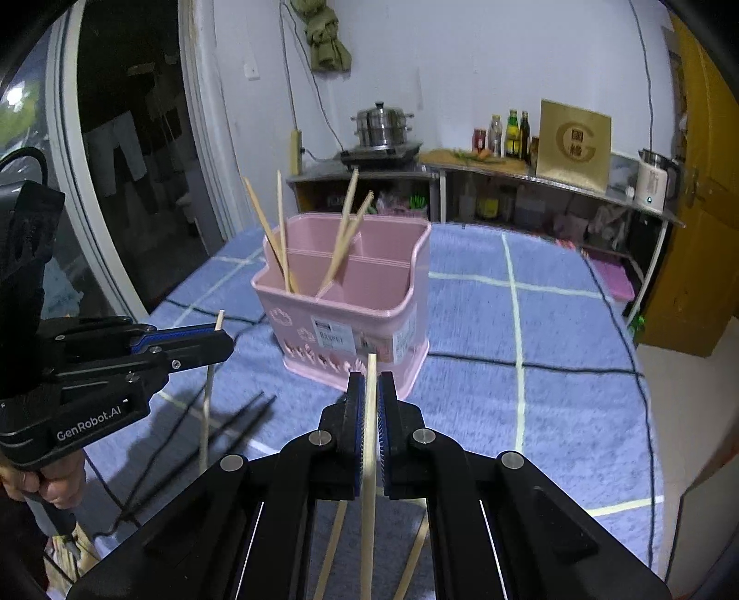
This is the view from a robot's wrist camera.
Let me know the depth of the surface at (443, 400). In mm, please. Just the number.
249
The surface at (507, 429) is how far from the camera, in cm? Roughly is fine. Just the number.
21
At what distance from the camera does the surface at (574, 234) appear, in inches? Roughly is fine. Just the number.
43
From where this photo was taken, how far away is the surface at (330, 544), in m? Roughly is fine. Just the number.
0.16
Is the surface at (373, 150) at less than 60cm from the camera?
No.
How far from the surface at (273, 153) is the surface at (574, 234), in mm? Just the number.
1506
